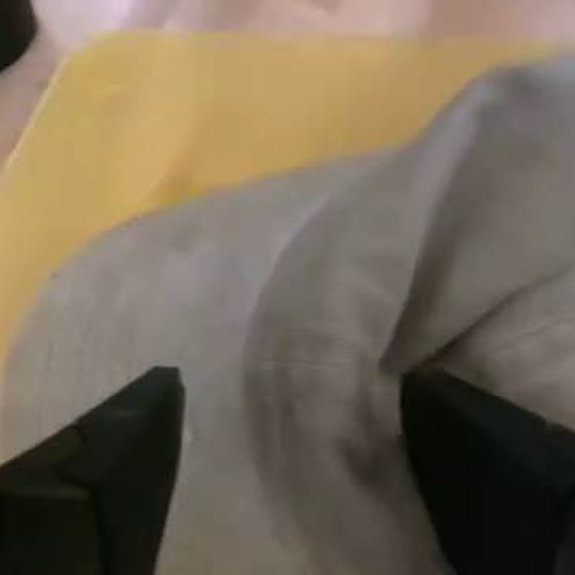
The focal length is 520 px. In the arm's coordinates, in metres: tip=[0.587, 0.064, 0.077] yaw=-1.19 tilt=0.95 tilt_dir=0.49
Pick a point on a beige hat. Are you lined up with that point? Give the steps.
Beige hat: pixel (398, 320)
Where the gripper would land if lowered straight down: (291, 377)
Offset right in the image ≈ 0.021 m
Offset up in the image ≈ 0.002 m
Image right, in the arm's axes = (cos(yaw), sin(yaw)) = (cos(-1.19), sin(-1.19)) = (0.372, -0.928)
Image up, in the arm's axes = (-sin(yaw), cos(yaw)) = (0.928, 0.372)
Move = offset right × image right + offset up × image up = 0.021 × (0.372, -0.928) + 0.002 × (0.928, 0.372) = (0.010, -0.019) m
Goal = tip + move = (0.587, 0.064) + (0.010, -0.019) = (0.597, 0.045) m
Distance to move = √(0.010² + (-0.019)²) = 0.021 m
Lined up (within 0.02 m)? 0.021 ≥ 0.02, so no
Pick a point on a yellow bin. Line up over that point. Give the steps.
Yellow bin: pixel (142, 142)
Where the gripper would land if lowered straight down: (291, 377)
Offset right in the image ≈ -0.057 m
Offset up in the image ≈ 0.121 m
Image right, in the arm's axes = (cos(yaw), sin(yaw)) = (cos(-1.19), sin(-1.19)) = (0.372, -0.928)
Image up, in the arm's axes = (-sin(yaw), cos(yaw)) = (0.928, 0.372)
Move = offset right × image right + offset up × image up = -0.057 × (0.372, -0.928) + 0.121 × (0.928, 0.372) = (0.091, 0.098) m
Goal = tip + move = (0.587, 0.064) + (0.091, 0.098) = (0.678, 0.162) m
Distance to move = √(0.091² + 0.098²) = 0.134 m
Lined up already (within 0.02 m)? 0.134 ≥ 0.02, so no
